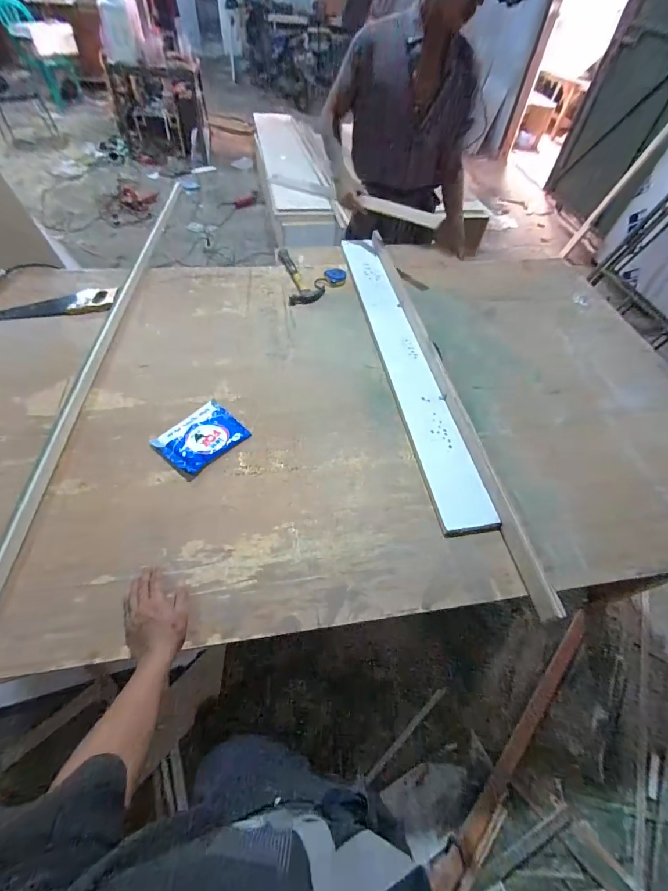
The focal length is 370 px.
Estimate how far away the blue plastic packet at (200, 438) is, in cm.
87.5
